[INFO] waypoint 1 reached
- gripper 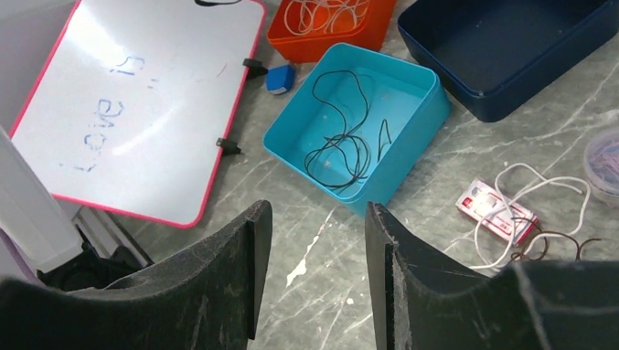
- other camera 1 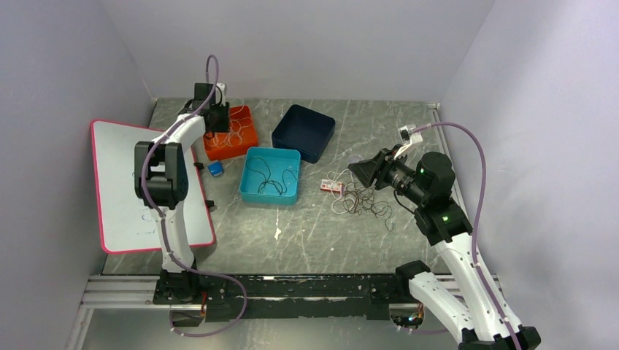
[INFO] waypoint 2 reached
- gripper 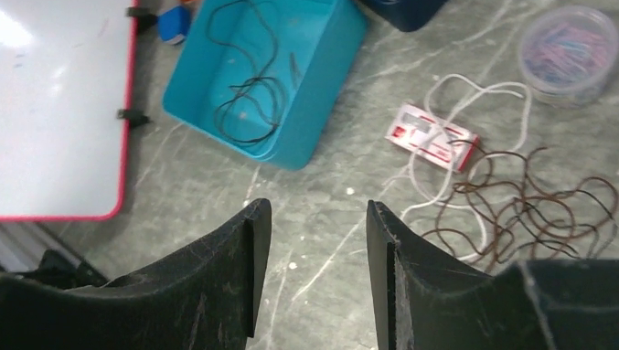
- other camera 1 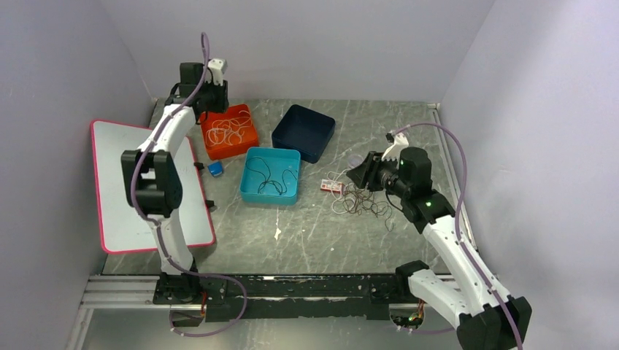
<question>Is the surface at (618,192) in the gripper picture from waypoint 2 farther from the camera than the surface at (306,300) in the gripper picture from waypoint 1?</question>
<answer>no</answer>
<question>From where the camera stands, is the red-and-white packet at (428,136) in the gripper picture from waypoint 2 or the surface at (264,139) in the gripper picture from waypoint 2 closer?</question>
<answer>red-and-white packet at (428,136) in the gripper picture from waypoint 2</answer>
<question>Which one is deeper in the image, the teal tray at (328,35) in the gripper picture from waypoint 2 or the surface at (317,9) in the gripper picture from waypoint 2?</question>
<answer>surface at (317,9) in the gripper picture from waypoint 2</answer>
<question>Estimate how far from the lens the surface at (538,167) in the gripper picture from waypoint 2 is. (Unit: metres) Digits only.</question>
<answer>0.295</answer>
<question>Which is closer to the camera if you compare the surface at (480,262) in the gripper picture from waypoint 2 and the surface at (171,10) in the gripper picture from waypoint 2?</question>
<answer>surface at (480,262) in the gripper picture from waypoint 2</answer>
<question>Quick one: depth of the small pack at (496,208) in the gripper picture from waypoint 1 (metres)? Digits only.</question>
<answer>0.383</answer>
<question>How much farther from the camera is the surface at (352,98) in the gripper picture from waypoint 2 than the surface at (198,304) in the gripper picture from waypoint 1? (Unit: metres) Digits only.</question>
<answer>0.322</answer>
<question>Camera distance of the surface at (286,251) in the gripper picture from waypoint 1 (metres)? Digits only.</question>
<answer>0.516</answer>
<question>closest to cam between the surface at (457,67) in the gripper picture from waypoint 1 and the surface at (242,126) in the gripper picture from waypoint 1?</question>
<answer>surface at (457,67) in the gripper picture from waypoint 1</answer>
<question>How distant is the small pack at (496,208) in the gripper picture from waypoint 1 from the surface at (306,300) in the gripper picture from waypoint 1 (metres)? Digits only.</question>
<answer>0.238</answer>
